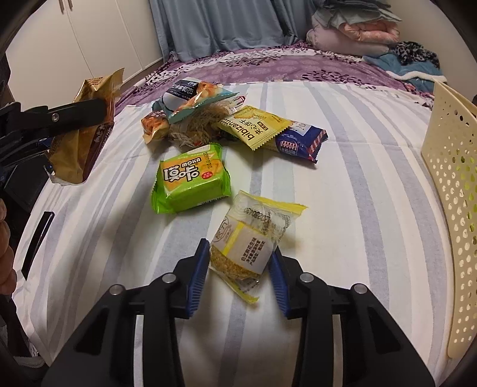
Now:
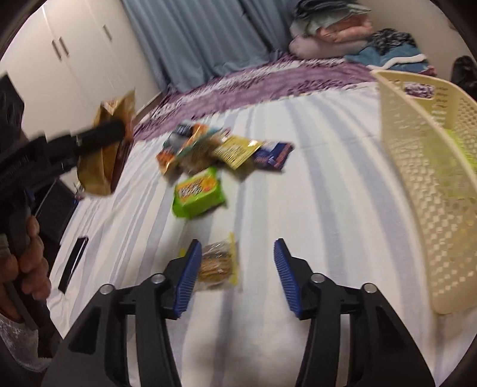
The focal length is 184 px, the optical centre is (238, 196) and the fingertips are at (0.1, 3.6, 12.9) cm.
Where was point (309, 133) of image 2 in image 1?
[343, 125]
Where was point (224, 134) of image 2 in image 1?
[235, 103]
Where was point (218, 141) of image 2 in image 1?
[226, 110]
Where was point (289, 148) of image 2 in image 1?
[323, 137]
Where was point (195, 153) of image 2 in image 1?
[193, 121]
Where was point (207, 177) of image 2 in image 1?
[208, 158]
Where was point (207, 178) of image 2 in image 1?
[208, 159]
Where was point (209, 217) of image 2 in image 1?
[205, 214]
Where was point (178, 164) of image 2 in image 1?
[168, 133]
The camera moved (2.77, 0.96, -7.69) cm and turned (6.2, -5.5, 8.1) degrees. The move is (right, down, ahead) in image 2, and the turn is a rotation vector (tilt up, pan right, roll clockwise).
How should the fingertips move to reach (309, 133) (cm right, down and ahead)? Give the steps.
In image 1: (343, 125)
Lens distortion: too large to triangulate
Depth ≈ 27.3 cm
Right of the camera ≈ 11.7 cm
Down from the camera ≈ -10.2 cm
From the fingertips = (right, down, depth) − fingertips = (11.7, -10.2, 27.3) − (0.1, 3.6, 12.9) = (11.6, -13.8, 14.4) cm
Between the fingers? no
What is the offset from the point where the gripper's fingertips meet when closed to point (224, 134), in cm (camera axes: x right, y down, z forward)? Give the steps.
In image 1: (235, 103)
Lens distortion: small
Corrected for the turn = (235, 103) rotated by (-6.2, 5.5, -8.1) degrees = (241, 127)
Parallax in x = 241 − 224 = 17 px
Pixels from centre = 241 − 238 = 3 px
Depth = (focal length × move right − pixels from centre × move ahead) / parallax = (184 × 2.77 − 3 × (-7.69)) / 17 = (509.68 − (-23.07)) / 17 = 532.75 / 17 = 31.3 cm
Right of the camera ≈ -2.5 cm
Down from the camera ≈ -11.0 cm
From the fingertips = (right, down, depth) − fingertips = (-2.5, -11.0, 31.3) − (0.1, 3.6, 12.9) = (-2.6, -14.6, 18.4) cm
Between the fingers? no
